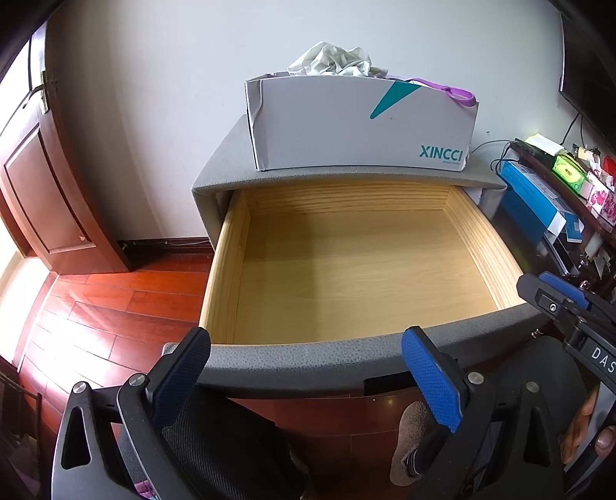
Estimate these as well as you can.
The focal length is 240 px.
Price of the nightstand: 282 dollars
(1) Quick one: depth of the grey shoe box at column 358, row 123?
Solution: 237 mm
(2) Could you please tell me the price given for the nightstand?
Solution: 282 dollars
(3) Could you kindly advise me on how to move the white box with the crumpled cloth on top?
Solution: Lift it with both hands from underneath and keep it level so the things on top don't fall off.
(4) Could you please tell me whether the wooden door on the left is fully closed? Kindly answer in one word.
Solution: No
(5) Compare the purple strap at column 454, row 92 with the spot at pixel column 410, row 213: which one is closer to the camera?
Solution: the purple strap at column 454, row 92
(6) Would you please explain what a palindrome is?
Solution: A palindrome is a word or phrase that reads the same forwards and backwards, such as "level".
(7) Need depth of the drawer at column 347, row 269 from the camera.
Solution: 355 mm
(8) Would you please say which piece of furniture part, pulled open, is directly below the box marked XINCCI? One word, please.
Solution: Drawer
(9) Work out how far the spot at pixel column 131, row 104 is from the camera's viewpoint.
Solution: 488 mm
